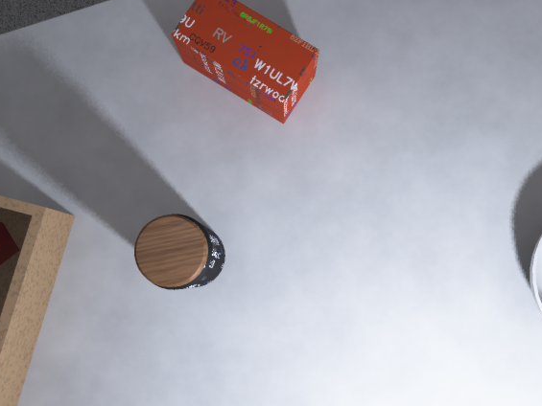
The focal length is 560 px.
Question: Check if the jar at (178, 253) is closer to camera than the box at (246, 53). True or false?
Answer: true

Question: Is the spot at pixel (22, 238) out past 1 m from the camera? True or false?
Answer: false

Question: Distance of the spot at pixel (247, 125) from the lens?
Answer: 0.611 m

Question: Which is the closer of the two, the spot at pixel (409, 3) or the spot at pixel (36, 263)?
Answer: the spot at pixel (36, 263)

